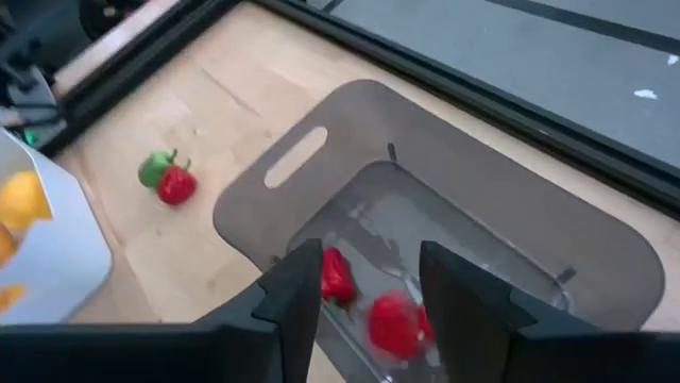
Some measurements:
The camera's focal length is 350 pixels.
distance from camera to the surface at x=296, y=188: 25cm
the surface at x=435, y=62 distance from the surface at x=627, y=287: 22cm
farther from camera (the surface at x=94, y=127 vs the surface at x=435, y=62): The surface at x=94, y=127
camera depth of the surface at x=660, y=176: 21cm
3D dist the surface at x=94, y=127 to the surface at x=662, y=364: 54cm
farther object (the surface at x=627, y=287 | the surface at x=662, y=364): The surface at x=627, y=287
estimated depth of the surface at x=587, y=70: 113cm
